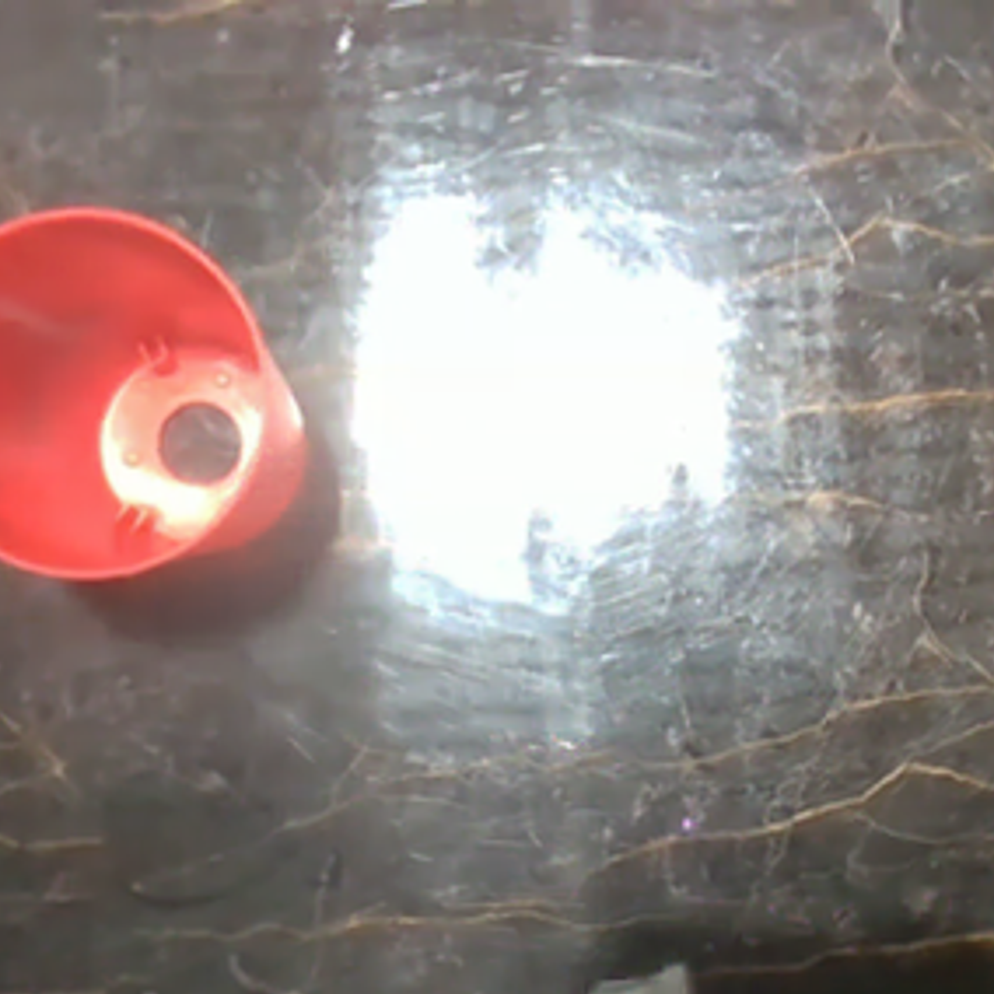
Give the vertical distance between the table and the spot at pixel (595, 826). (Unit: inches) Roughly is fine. 0 inches.
